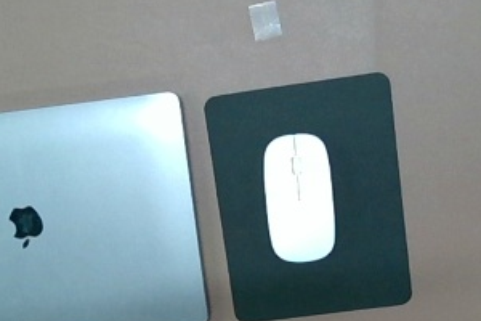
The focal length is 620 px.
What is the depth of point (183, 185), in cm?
55.5
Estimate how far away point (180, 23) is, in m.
0.539
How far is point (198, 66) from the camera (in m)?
0.545
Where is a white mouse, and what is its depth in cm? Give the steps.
Pixel: (295, 161)
Edge pixels: (293, 135), (305, 262)
Size in the image = sqrt((305 - 293)^2 + (262 - 135)^2) = 128 px
Real size ≈ 11.4 cm
Distance = focal length * real size / size in the image = 620 * 11.4 / 128 = 55.2 cm
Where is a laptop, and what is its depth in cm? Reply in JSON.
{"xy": [28, 225], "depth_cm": 56.6}
